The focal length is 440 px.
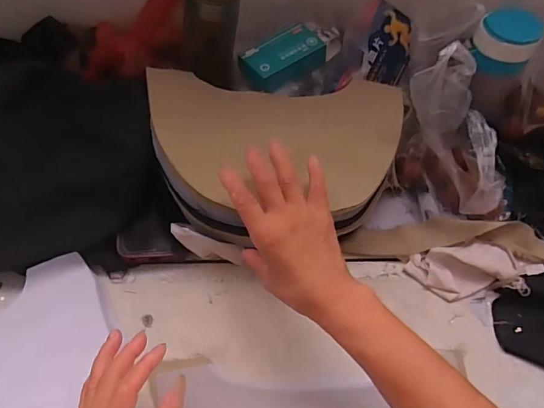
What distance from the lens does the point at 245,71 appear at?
22.06 inches

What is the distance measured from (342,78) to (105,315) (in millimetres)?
397

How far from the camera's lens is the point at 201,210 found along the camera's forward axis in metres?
0.44

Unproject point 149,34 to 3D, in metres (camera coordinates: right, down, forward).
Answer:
(-0.165, -0.228, 0.589)

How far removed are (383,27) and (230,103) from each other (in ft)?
0.76

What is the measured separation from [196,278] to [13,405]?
0.665 ft

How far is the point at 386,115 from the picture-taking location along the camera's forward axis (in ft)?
1.62

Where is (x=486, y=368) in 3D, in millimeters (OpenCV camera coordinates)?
(213, 163, 446)

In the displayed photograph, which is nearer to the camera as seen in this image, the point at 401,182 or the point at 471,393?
the point at 471,393

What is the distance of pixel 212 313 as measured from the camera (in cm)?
45.6

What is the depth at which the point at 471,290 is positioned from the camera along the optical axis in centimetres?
48.7

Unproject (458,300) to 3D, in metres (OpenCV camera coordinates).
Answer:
(0.202, 0.104, 0.486)

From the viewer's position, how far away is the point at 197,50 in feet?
1.74

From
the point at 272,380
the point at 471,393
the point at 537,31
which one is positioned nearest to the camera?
the point at 471,393

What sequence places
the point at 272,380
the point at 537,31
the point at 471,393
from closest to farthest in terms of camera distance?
the point at 471,393
the point at 272,380
the point at 537,31

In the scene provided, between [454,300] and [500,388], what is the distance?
93mm

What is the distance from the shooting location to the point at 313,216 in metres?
0.37

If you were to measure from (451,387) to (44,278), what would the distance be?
37.9 centimetres

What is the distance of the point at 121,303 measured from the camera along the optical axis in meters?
0.45

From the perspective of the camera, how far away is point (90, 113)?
0.51 m

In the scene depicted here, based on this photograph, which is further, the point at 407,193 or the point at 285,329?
the point at 407,193
